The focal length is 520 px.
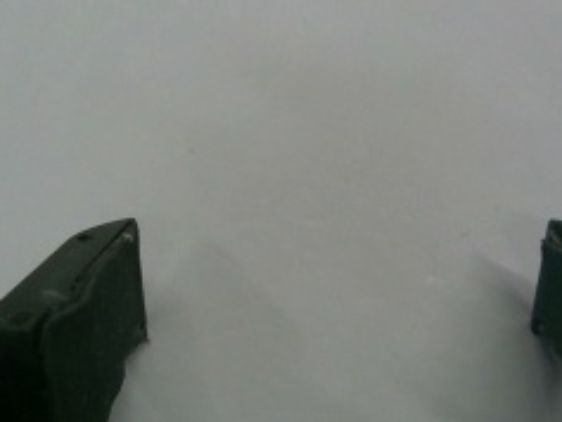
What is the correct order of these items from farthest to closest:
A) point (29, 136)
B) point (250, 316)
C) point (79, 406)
point (29, 136) → point (250, 316) → point (79, 406)

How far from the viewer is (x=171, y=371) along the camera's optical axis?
10.5 centimetres

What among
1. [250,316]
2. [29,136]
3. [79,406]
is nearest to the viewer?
[79,406]

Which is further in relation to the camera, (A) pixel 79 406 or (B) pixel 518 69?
(B) pixel 518 69

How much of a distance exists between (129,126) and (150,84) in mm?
15

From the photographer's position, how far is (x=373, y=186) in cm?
12.3

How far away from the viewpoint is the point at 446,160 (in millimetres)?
126

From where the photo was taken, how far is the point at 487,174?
12.4 centimetres

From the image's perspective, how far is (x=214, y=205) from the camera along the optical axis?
122 millimetres

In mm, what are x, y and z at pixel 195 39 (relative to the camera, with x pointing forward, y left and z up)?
(146, 24, 48)

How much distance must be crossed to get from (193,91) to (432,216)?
7.0 cm

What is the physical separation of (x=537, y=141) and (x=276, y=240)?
71 millimetres

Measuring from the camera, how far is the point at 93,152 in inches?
5.09

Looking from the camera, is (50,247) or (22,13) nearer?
(50,247)

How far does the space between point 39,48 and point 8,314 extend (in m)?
0.108

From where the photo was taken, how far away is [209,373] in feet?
0.343

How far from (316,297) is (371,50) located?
2.86 inches

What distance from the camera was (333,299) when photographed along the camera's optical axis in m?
0.111

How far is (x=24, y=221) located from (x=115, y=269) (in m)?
0.054

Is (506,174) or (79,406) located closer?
(79,406)

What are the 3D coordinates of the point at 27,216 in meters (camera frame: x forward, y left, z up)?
(0.121, 0.059, -0.001)

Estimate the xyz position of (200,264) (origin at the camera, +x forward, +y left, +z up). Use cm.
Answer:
(11.5, 1.8, -1.2)

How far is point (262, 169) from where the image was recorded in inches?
4.96
